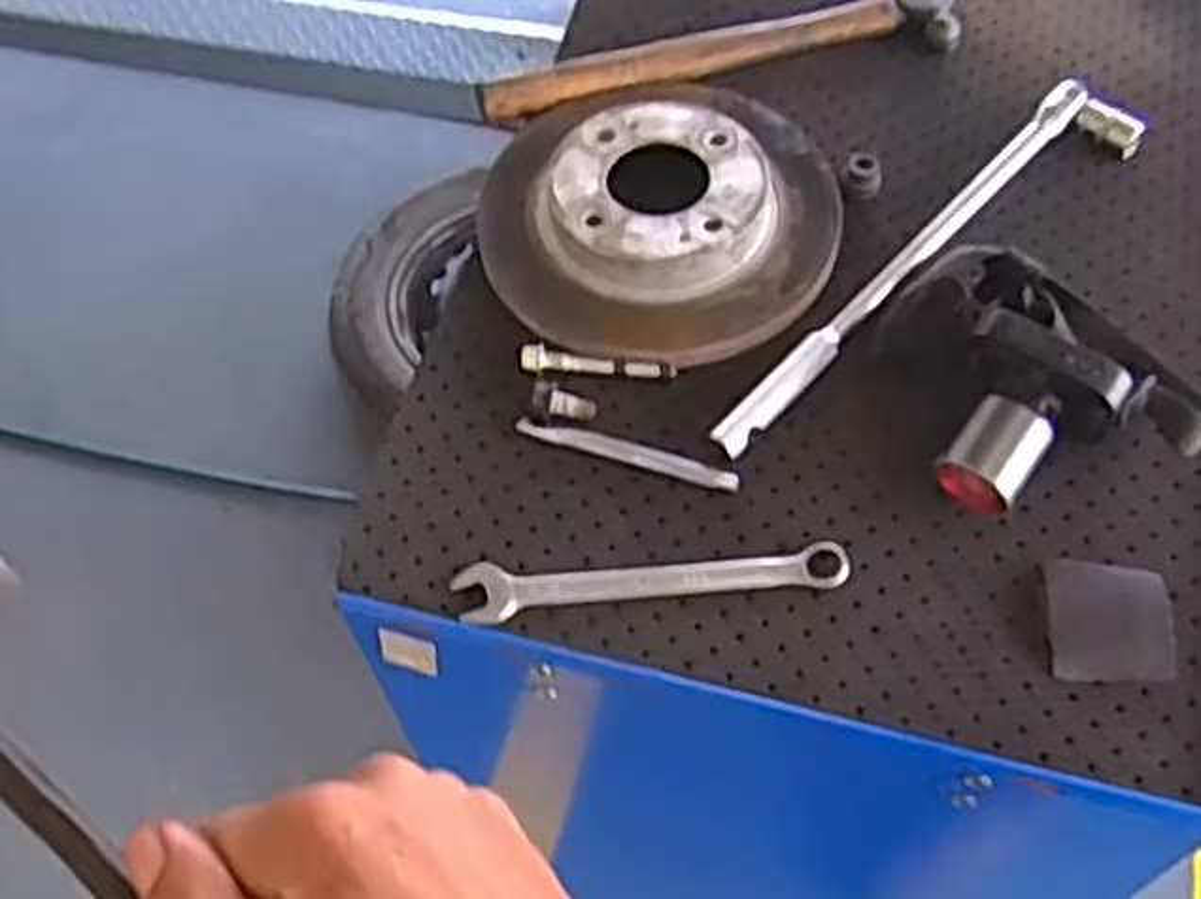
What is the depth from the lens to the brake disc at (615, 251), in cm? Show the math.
Edges: (476, 226), (844, 226)
Physical size parallel to the image plane ≈ 22.8 cm
Apparent size = 844 − 476 = 368 px
Focal length ≈ 1240 px
Depth = focal length × physical size / apparent size = 1240 × 22.8 / 368 = 76.8 cm
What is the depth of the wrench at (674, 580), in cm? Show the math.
Edges: (450, 590), (850, 567)
Physical size parallel to the image plane ≈ 21.1 cm
Apparent size = √((850 − 450)² + (590 − 567)²) = 401 px
Depth = focal length × physical size / apparent size = 1240 × 21.1 / 401 = 65.2 cm
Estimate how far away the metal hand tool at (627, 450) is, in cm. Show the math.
Edges: (516, 423), (739, 485)
Physical size parallel to the image plane ≈ 13.0 cm
Apparent size = √((739 − 516)² + (485 − 423)²) = 231 px
Depth = focal length × physical size / apparent size = 1240 × 13.0 / 231 = 69.8 cm
